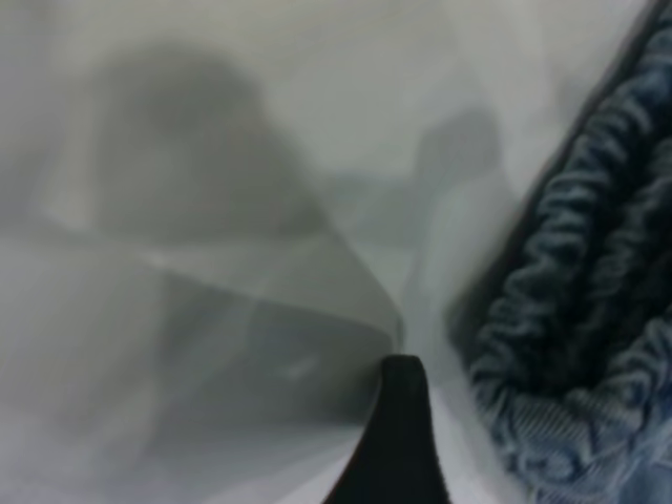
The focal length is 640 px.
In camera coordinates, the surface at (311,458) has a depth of 13.6 centimetres.
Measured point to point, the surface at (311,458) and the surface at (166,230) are 6.8 centimetres apart.
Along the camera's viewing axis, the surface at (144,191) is 8.4 centimetres out.
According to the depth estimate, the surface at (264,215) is 9.9 centimetres from the camera.
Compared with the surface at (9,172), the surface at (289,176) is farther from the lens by 2.6 centimetres.
